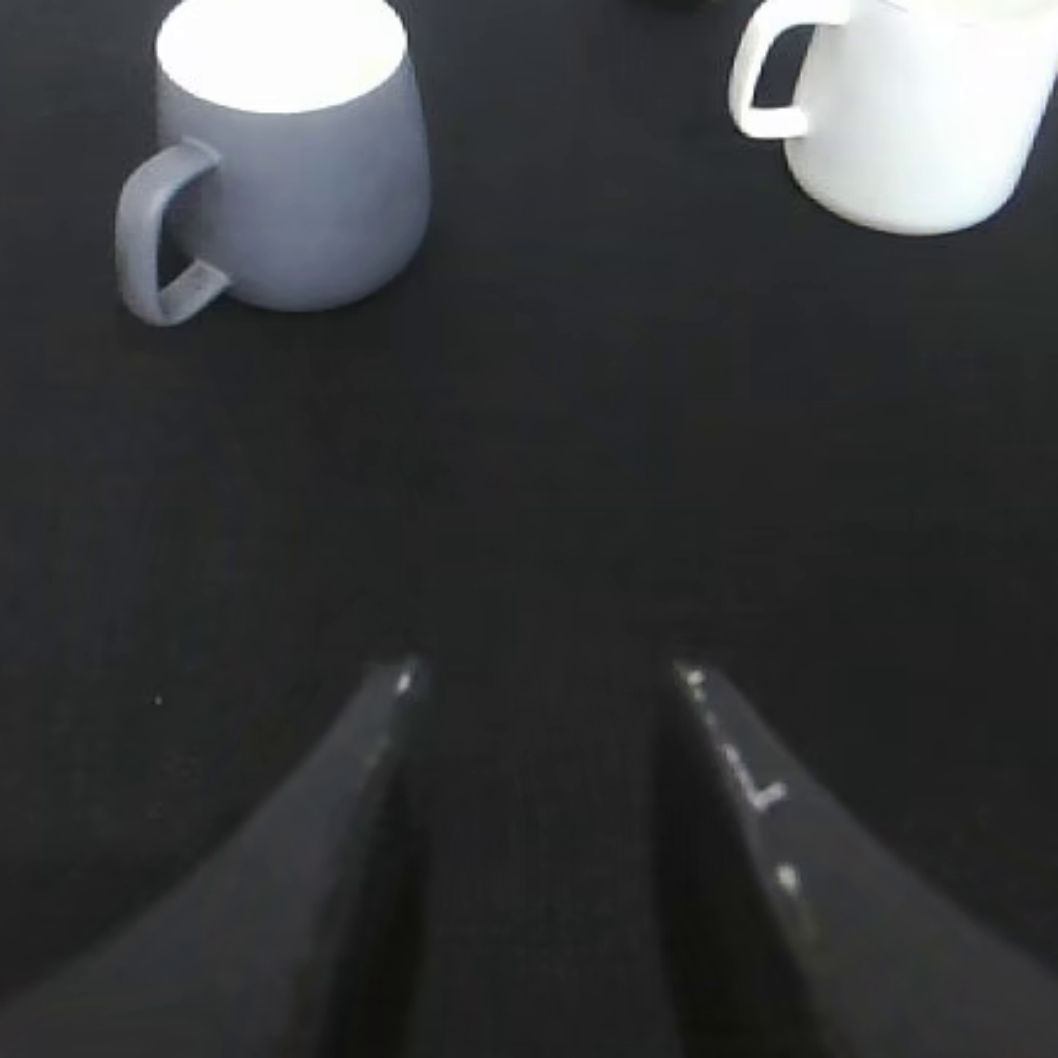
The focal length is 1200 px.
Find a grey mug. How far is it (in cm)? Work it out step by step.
Pixel: (290, 146)
Endpoints: (152, 155), (425, 128)
Span in pixels = √((425 - 152)² + (155 - 128)²) = 274 px
True span ≈ 8.8 cm
Distance = focal length · true span / span in pixels = 1200 · 8.8 / 274 = 38.5 cm
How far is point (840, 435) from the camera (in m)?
0.382
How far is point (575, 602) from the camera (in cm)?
33.6
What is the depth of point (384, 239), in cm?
40.3
